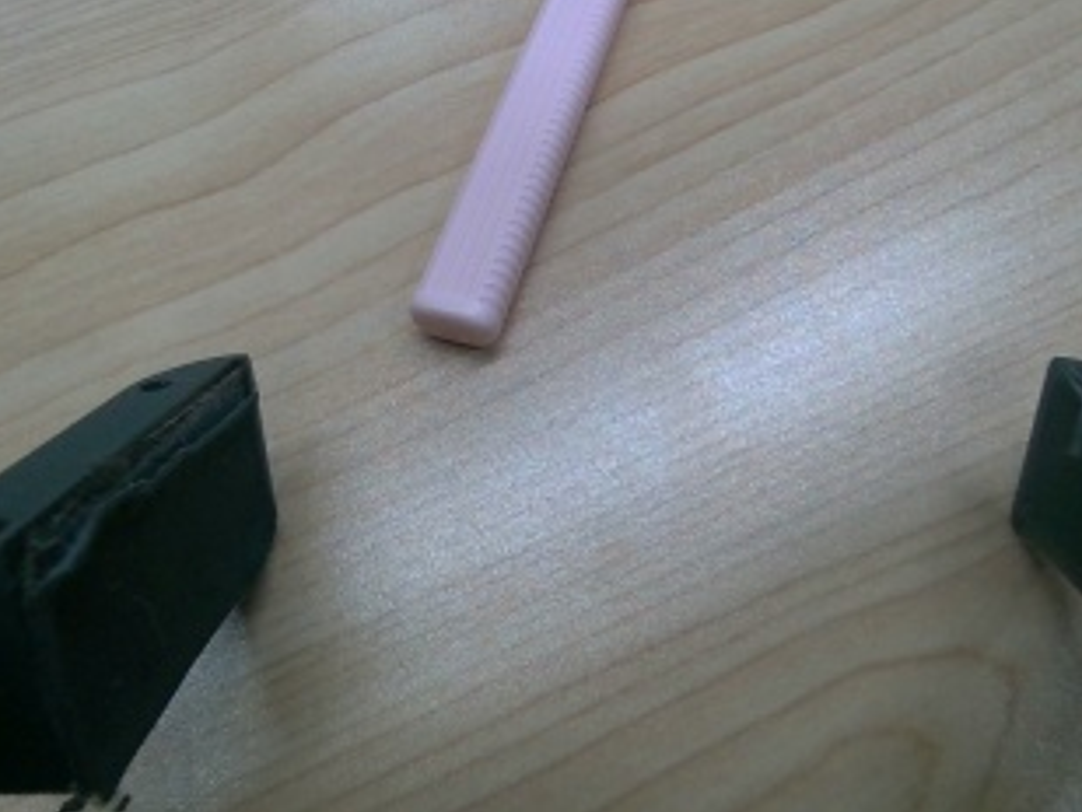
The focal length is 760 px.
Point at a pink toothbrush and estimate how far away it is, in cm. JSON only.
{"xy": [467, 281], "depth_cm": 10.2}
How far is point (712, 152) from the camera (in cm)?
12.1
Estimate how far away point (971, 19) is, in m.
0.133
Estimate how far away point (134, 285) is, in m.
0.110
